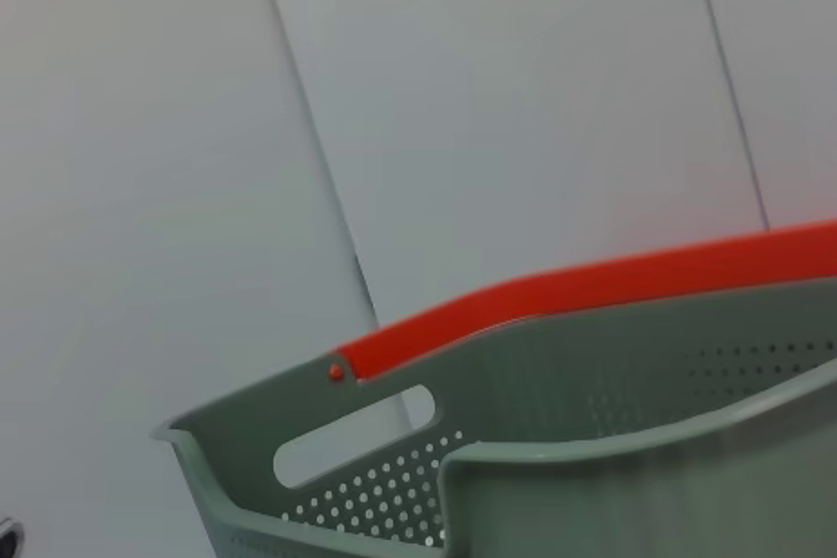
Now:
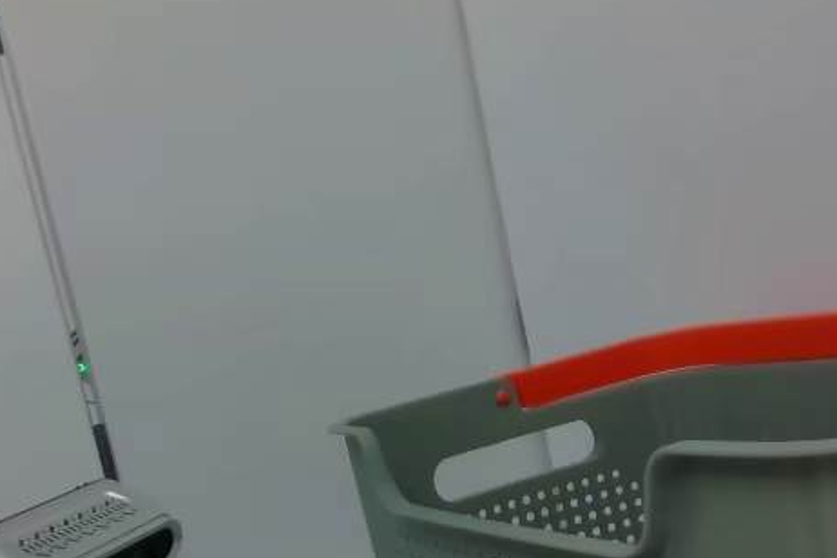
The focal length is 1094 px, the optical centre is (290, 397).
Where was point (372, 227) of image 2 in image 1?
[196, 199]
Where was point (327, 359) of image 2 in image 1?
[165, 342]
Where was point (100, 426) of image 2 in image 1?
out of view
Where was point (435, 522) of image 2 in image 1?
[260, 531]
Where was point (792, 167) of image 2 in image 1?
[599, 104]
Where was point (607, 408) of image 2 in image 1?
[443, 370]
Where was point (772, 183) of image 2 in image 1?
[582, 122]
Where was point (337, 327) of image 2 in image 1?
[172, 307]
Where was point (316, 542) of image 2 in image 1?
[177, 532]
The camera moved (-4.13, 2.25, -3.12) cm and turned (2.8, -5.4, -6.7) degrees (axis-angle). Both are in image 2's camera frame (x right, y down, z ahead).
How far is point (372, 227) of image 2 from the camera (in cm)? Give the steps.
Same point in image 1: (196, 199)
Lens distortion: small
With the camera's turn undone = (196, 199) rotated by (-2.8, 5.4, 6.7) degrees = (320, 251)
Disparity in x = 320 − 372 = -52 px
Pixels from centre = 320 − 290 = 30 px
Depth = (focal length × move right − pixels from centre × move ahead) ÷ disparity = (1094 × (-4.13) − 30 × (-3.12)) ÷ (-52) = (-4518.22 − (-93.6)) ÷ (-52) = -4424.62 ÷ (-52) = 85.1 cm
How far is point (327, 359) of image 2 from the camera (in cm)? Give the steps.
Same point in image 1: (165, 342)
Lens distortion: small
With the camera's turn undone = (165, 342) rotated by (-2.8, 5.4, 6.7) degrees = (273, 388)
Disparity in x = 273 − 327 = -54 px
Pixels from centre = 273 − 290 = -17 px
Depth = (focal length × move right − pixels from centre × move ahead) ÷ disparity = (1094 × (-4.13) − (-17) × (-3.12)) ÷ (-54) = (-4518.22 − 53.04) ÷ (-54) = -4571.26 ÷ (-54) = 84.7 cm
